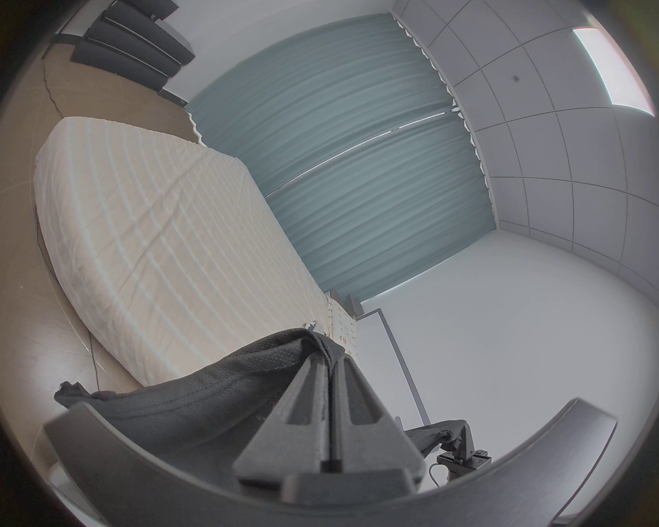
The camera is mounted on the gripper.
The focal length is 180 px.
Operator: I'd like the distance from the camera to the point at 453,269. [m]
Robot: approx. 1.858 metres
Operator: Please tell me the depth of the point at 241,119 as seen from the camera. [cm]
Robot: approx. 149.2 centimetres
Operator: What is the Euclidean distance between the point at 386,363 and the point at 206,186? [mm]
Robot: approx. 1722 millimetres
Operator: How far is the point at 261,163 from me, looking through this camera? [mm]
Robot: approx. 1684 millimetres
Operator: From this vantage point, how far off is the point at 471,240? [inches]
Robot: approx. 79.6 inches
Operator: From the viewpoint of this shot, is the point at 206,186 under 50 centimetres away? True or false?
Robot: false
